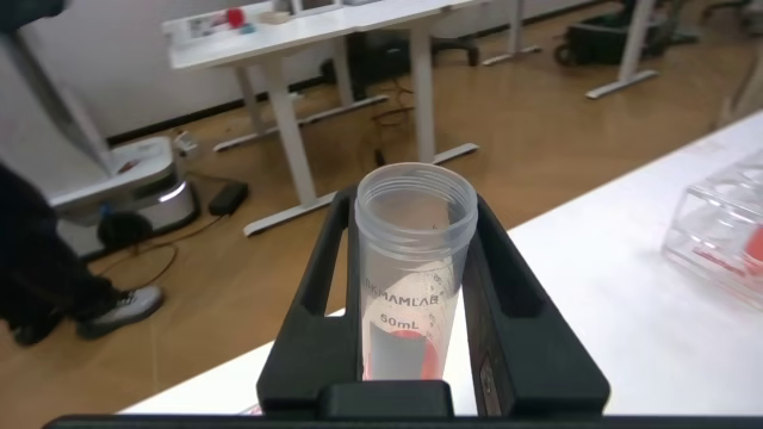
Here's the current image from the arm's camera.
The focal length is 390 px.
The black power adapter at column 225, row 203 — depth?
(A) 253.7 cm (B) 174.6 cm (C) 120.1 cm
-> B
